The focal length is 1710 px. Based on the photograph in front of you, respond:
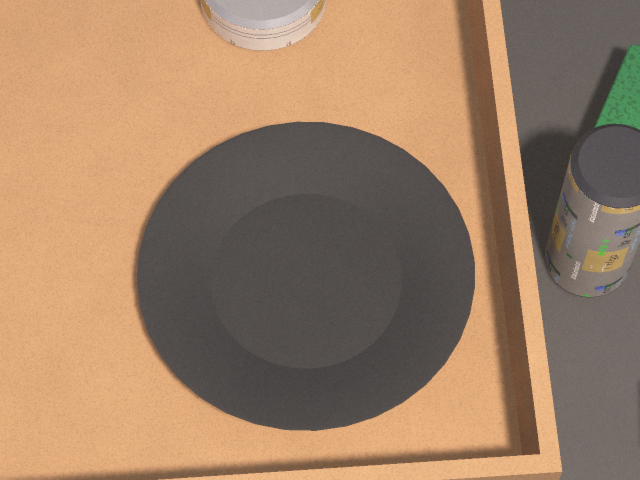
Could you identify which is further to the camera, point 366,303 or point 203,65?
point 203,65

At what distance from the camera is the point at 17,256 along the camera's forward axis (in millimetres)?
1075

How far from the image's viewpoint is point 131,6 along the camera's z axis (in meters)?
1.153

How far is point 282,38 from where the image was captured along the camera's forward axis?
1.123 m

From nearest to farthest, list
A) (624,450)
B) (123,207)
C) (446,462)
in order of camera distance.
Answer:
(446,462) < (624,450) < (123,207)

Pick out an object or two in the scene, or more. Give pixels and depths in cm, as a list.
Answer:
- plate (306, 276): 106.4 cm

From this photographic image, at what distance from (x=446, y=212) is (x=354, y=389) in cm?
12.9

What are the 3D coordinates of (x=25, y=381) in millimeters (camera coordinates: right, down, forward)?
(-179, 86, 1040)

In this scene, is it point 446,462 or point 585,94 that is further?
point 585,94

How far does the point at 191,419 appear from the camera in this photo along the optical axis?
1029 mm

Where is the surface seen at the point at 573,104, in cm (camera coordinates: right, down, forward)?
(16.6, -8.9, 112.2)

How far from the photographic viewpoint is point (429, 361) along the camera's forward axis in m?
1.026

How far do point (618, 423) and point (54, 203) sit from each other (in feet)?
1.240

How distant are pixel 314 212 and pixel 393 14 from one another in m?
0.158

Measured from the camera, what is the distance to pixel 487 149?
3.580 ft

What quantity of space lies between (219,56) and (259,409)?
0.255 m

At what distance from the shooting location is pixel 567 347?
105.0 cm

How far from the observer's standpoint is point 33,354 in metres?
1.047
